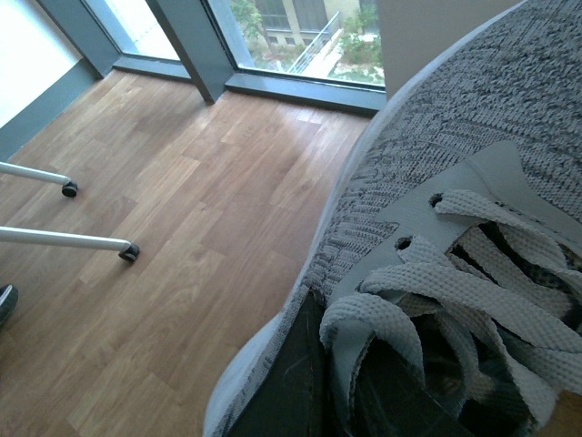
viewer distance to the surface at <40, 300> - 3 feet
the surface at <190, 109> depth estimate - 5 feet
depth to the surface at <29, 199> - 4 feet
